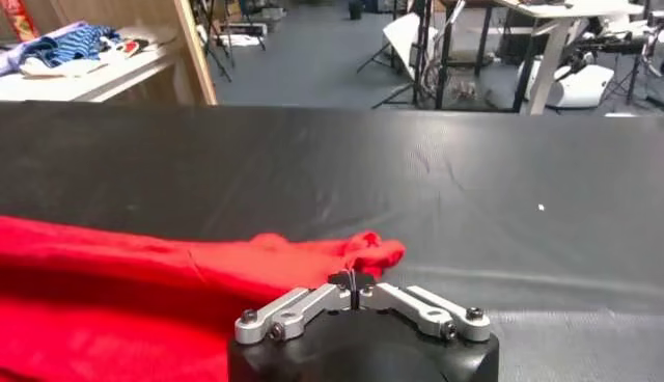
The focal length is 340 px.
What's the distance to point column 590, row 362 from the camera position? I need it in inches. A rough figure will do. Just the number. 9
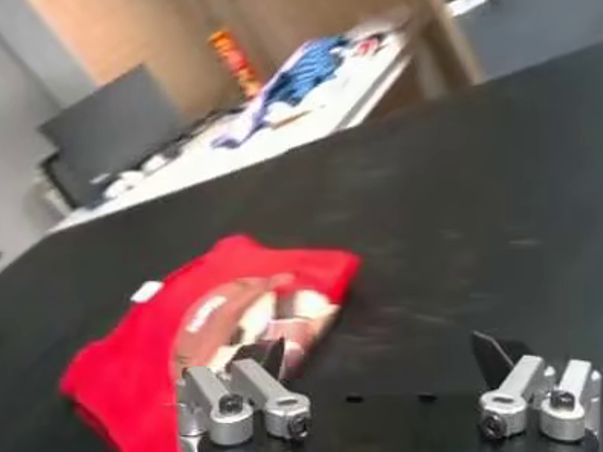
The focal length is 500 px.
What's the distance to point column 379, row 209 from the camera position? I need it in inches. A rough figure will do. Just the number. 20
